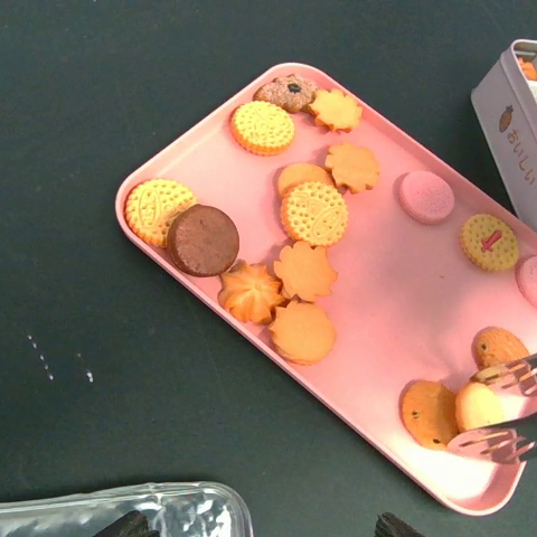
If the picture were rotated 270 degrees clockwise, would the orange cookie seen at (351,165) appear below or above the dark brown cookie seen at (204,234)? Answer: above
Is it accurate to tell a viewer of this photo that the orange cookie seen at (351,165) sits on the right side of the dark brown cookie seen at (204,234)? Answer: yes
